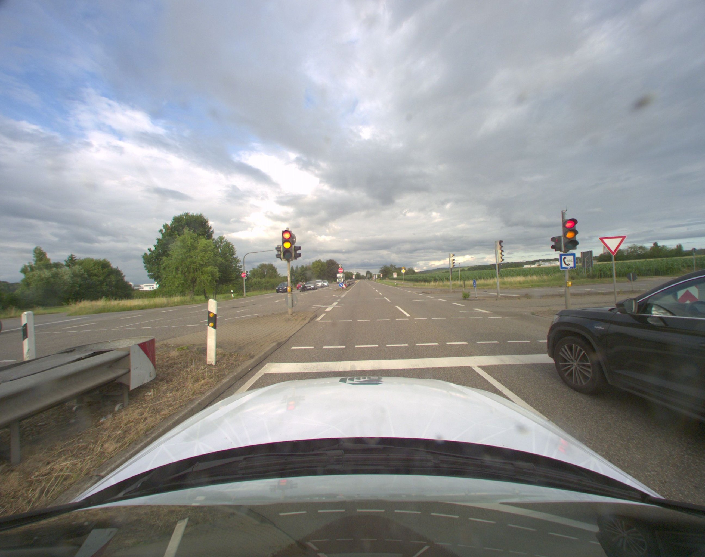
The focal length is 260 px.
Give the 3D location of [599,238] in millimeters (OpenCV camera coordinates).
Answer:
(9428, -1477, 10262)

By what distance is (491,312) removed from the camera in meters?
11.2

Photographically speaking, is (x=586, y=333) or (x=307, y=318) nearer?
(x=586, y=333)

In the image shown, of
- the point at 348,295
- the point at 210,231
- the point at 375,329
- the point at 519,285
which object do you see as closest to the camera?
the point at 375,329

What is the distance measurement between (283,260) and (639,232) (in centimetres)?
1343

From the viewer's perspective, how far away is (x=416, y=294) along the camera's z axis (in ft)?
77.4

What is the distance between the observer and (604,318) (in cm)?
306

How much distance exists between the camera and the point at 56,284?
6495 cm

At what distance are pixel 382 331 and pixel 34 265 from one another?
98.9m

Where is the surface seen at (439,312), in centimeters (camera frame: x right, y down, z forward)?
(350, 152, 1130)

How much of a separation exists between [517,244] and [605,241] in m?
7.40

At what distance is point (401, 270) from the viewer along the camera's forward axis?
149 feet

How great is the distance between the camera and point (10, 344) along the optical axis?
8.85 meters

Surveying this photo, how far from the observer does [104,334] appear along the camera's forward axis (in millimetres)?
9477

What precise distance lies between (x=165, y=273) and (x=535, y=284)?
45048mm

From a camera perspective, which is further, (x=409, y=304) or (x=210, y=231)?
(x=210, y=231)

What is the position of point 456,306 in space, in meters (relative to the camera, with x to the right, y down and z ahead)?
(5.24, 1.53, 13.91)

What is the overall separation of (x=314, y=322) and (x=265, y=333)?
2149mm

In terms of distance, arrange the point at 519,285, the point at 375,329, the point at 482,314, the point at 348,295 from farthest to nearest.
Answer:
the point at 519,285, the point at 348,295, the point at 482,314, the point at 375,329

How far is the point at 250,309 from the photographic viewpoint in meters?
15.4

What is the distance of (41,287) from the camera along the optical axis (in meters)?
65.0

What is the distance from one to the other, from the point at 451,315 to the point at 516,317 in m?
2.26

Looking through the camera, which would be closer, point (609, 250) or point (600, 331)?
point (600, 331)
